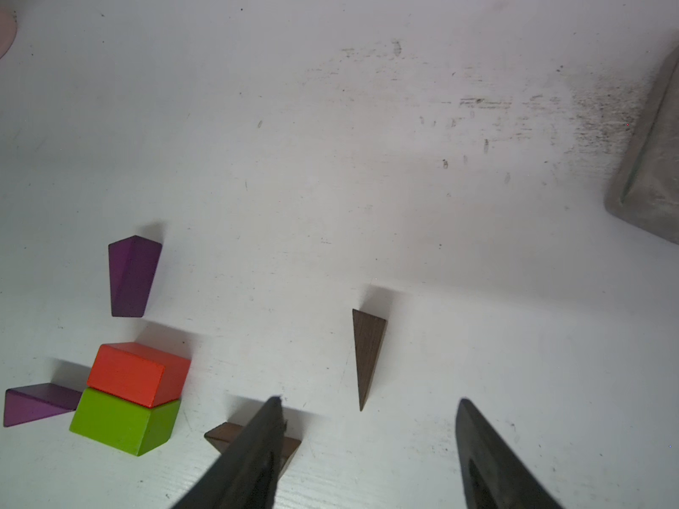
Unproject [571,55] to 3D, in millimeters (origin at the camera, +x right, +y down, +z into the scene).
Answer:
(223, -178, 254)

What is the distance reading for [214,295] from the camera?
0.264 meters

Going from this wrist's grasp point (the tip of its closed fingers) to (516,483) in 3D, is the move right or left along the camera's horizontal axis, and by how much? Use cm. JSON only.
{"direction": "right", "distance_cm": 3.0}

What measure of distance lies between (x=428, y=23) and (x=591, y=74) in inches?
6.45

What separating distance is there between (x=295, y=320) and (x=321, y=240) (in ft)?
0.225

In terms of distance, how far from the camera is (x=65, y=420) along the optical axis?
26.6cm

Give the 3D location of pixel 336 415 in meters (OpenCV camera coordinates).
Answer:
(-0.001, 0.117, 0.224)

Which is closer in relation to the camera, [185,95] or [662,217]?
[662,217]

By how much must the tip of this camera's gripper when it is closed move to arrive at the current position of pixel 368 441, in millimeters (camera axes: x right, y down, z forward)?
(14, 81, 120)

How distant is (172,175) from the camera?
303mm

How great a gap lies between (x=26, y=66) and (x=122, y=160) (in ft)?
0.665

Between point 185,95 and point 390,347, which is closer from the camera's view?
point 390,347

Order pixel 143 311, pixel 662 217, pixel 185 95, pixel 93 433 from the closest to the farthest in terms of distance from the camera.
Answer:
pixel 662 217, pixel 93 433, pixel 143 311, pixel 185 95

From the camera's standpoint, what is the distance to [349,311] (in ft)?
0.784

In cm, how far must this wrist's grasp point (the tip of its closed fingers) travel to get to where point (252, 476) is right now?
3.6

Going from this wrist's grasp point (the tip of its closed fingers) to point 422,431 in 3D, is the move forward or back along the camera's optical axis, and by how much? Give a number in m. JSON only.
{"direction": "forward", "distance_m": 0.114}

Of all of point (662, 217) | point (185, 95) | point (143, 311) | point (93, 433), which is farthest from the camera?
point (185, 95)

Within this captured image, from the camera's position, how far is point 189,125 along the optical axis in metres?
0.314

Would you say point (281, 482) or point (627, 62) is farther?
point (627, 62)

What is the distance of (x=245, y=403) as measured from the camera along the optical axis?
0.783ft

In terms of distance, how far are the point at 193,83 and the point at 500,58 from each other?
0.324m

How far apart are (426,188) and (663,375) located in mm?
215

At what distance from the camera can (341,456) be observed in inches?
8.52

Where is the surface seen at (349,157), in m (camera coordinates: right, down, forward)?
(0.011, -0.086, 0.272)

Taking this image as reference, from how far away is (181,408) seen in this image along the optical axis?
0.813ft

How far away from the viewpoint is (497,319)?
21.6 cm

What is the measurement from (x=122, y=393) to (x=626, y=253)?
40.3 cm
